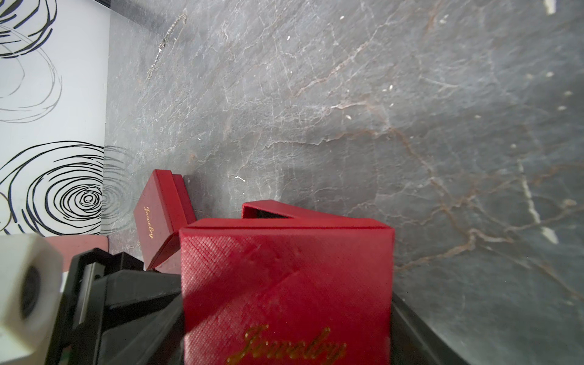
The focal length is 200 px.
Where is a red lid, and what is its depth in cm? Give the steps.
Location: (284, 284)
Edge pixels: (181, 282), (392, 282)
Apparent size = 392 - 181 = 211 px
Real size: about 8.0 cm
Distance = focal length * real size / apparent size = 200 * 8.0 / 211 = 7.6 cm
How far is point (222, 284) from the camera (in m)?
0.077
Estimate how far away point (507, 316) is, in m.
0.089
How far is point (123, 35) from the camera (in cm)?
47.0
